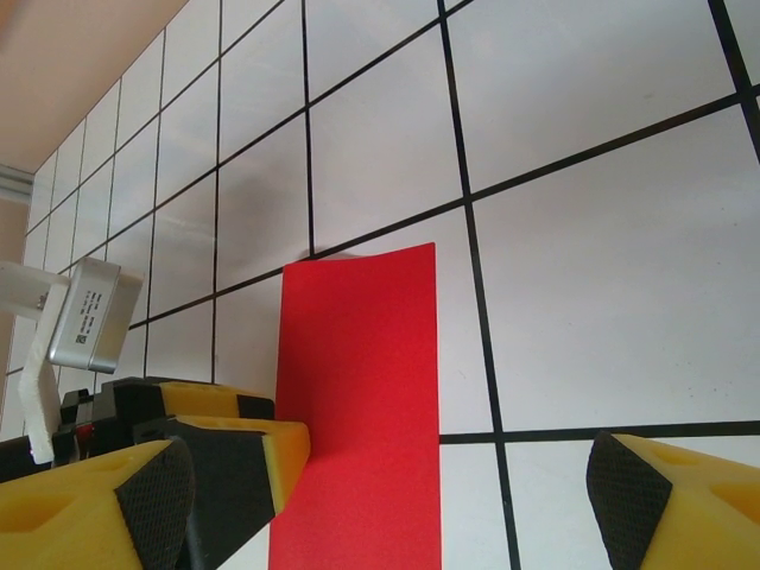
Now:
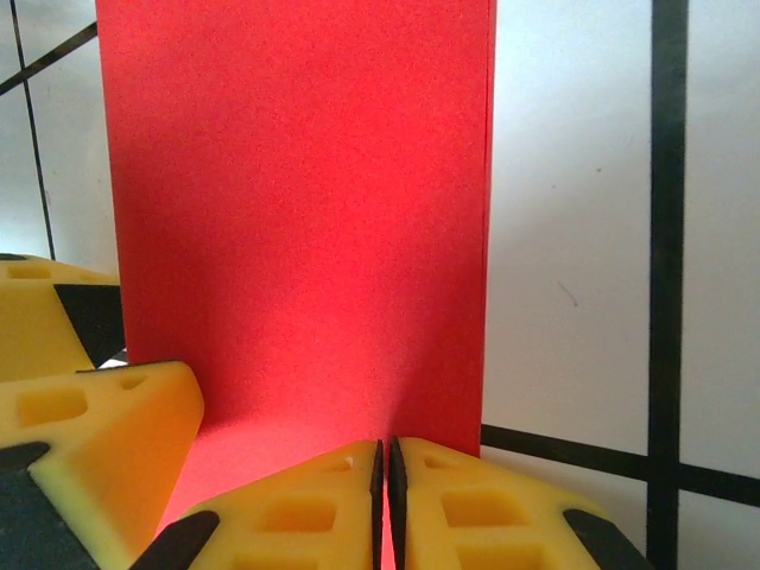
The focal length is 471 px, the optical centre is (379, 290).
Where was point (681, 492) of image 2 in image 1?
[505, 443]
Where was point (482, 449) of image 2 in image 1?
[440, 446]
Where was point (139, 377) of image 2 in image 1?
[287, 424]
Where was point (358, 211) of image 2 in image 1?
[386, 351]
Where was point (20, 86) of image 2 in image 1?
[211, 300]
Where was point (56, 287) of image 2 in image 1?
[237, 396]
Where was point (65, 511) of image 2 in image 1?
[270, 464]
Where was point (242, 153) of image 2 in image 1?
[337, 330]
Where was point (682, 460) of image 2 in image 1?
[503, 430]
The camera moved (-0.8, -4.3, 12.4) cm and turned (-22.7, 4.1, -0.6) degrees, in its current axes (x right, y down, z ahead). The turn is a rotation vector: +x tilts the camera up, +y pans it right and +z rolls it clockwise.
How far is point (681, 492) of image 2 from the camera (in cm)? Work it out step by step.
In image 1: (505, 443)
Lens distortion: small
Corrected for the turn = (505, 443) rotated by (22.7, -4.1, 0.6) degrees = (464, 251)
Parallax in y = 251 - 492 = -241 px
Pixels from centre = 251 - 290 = -39 px
Depth = (focal length · move down - pixels from centre · move ahead) / parallax = (471 · (-4.3) - (-39) · 12.4) / (-241) = (-2025.3 - (-483.6)) / (-241) = -1541.7 / (-241) = 6.4 cm
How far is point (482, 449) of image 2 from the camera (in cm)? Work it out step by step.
In image 1: (440, 446)
Lens distortion: small
Corrected for the turn = (440, 446) rotated by (22.7, -4.1, 0.6) degrees = (403, 254)
Parallax in y = 254 - 449 = -195 px
Pixels from centre = 254 - 290 = -36 px
Depth = (focal length · move down - pixels from centre · move ahead) / parallax = (471 · (-4.3) - (-36) · 12.4) / (-195) = (-2025.3 - (-446.4)) / (-195) = -1578.9 / (-195) = 8.1 cm
